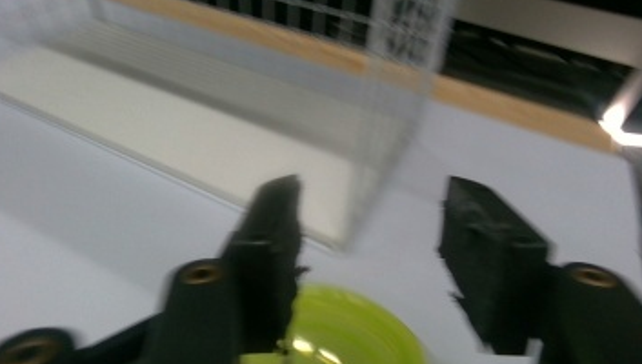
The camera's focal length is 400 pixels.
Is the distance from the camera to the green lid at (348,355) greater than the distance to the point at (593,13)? No
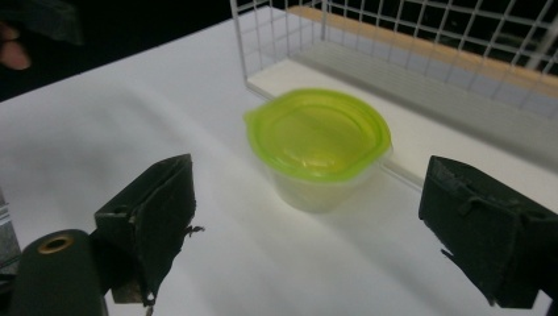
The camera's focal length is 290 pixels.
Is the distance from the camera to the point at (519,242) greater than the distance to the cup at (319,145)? No
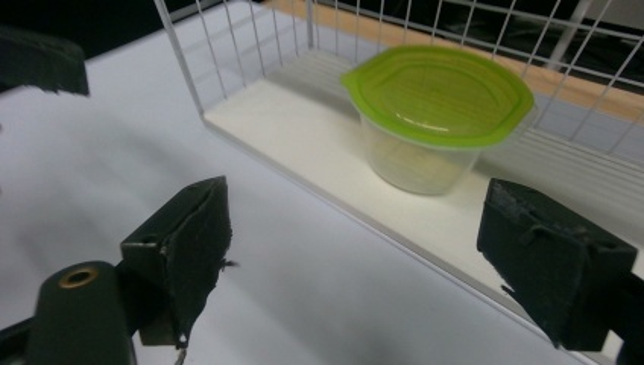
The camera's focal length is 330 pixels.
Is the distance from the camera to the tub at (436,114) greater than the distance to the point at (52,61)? Yes
